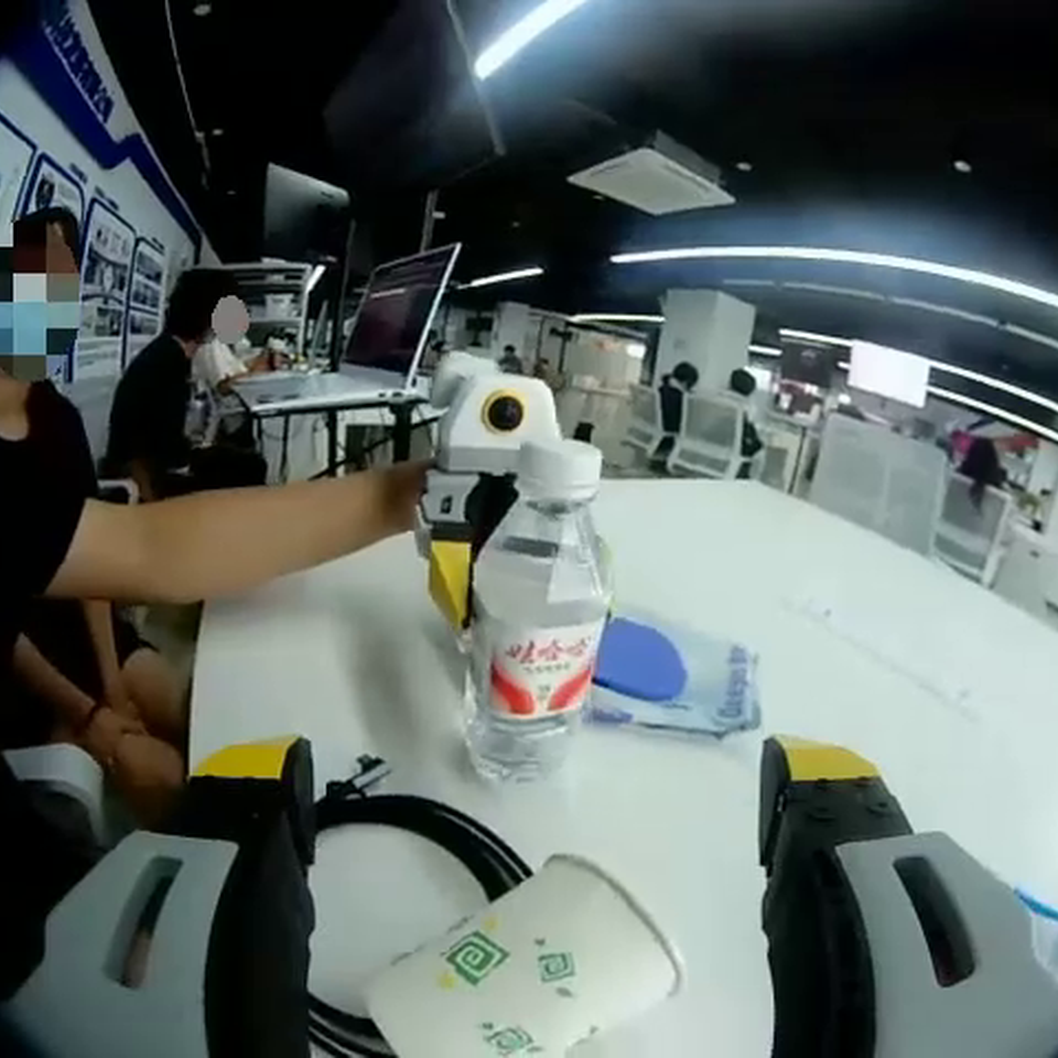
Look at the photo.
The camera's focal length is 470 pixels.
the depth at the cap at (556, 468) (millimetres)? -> 172
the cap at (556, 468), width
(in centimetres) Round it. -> 3
